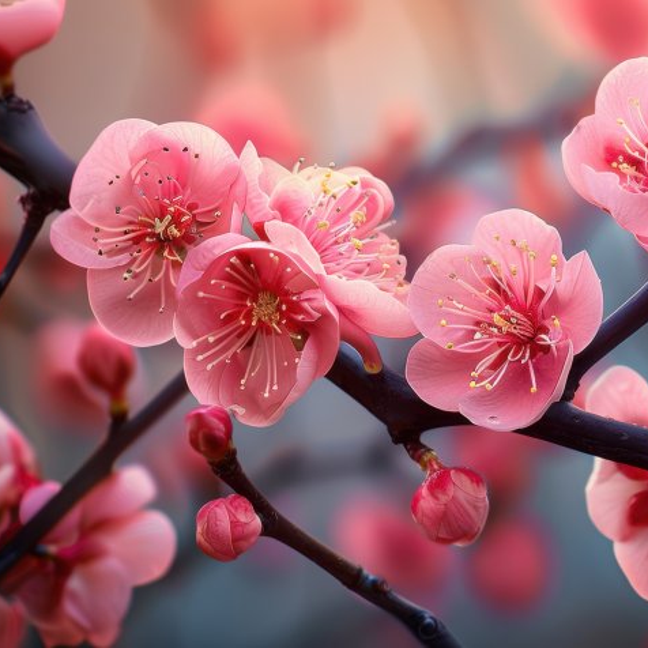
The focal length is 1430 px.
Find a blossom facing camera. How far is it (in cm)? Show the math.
Location: (147, 218)
Edge pixels: (104, 327), (185, 123)
Size in the image = √((185 − 104)² + (327 − 123)²) = 219 px
True size ≈ 2.4 cm
Depth = focal length × true size ÷ size in the image = 1430 × 2.4 ÷ 219 = 15.7 cm
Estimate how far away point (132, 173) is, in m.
0.15
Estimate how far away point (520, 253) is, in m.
0.15
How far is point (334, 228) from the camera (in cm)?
16.3
